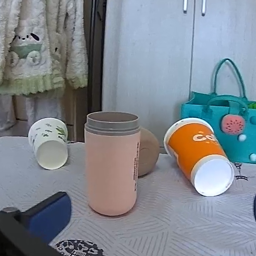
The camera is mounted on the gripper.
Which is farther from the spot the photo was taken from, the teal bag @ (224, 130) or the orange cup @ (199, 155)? teal bag
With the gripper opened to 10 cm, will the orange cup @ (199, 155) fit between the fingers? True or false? True.
